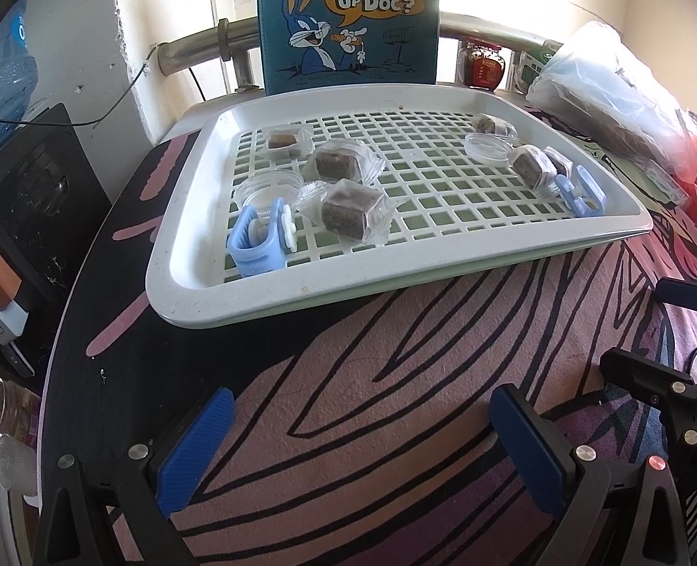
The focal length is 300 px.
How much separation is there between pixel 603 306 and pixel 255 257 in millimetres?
190

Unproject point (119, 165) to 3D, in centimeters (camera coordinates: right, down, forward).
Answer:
(-33.5, -17.7, 32.5)

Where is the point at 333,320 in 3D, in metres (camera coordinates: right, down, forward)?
(-0.007, 0.017, 0.134)

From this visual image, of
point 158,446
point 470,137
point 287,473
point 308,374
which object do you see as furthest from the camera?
point 470,137

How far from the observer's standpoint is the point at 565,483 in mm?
48

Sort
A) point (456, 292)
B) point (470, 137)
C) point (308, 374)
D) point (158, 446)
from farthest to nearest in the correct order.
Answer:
point (470, 137), point (456, 292), point (308, 374), point (158, 446)

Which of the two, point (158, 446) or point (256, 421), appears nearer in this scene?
point (158, 446)

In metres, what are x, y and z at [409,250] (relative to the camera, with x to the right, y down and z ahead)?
(0.022, -0.012, 0.107)

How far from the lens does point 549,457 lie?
5.8 cm

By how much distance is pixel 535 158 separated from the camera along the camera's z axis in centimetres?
17.0

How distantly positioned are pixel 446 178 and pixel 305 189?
9.8cm

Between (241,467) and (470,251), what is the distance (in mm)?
118

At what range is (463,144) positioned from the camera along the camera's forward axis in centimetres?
22.5

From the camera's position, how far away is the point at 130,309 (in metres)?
0.140

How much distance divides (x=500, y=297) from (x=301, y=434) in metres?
0.112

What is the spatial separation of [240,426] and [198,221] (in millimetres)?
107

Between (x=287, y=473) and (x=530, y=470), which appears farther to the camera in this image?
(x=287, y=473)

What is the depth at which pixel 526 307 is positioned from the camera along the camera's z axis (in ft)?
0.441

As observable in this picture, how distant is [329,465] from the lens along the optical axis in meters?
0.094

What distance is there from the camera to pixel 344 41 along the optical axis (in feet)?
1.084

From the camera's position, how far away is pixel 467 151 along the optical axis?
0.207 meters

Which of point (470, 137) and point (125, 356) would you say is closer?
point (125, 356)

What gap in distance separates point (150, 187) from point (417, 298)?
25.0 centimetres
